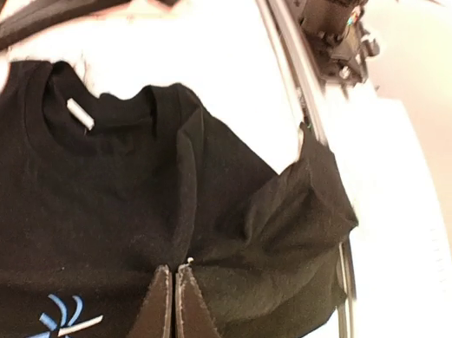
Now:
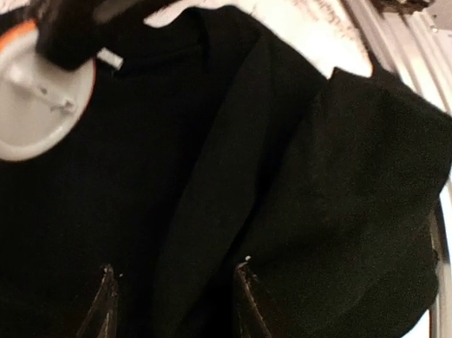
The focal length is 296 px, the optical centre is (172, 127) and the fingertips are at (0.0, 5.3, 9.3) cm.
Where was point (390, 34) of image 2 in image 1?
[327, 106]
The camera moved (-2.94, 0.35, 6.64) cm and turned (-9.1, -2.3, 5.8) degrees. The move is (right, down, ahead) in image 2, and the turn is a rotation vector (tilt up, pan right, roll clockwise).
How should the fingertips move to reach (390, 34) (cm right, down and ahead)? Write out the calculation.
Same point in image 1: (327, 106)
Lens distortion: too large to triangulate
Depth ~ 21.1 cm
Right of the camera ~ 19.9 cm
Down from the camera ~ -8.5 cm
Offset = (right, down, depth) - fingertips = (19.9, -8.5, 21.1) - (0.0, 5.3, 9.3) = (19.9, -13.8, 11.8) cm
Would closing now pinch that exact spot? no
